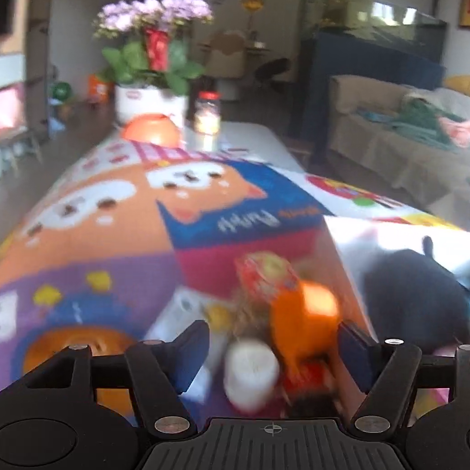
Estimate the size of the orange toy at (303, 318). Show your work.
Physical span ~ 4.1 cm
Edge pixels: (290, 290), (321, 354)
Apparent span = sqrt((321 - 290)**2 + (354 - 290)**2) = 71 px
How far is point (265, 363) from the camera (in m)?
0.172
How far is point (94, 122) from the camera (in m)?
2.725
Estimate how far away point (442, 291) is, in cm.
20.8
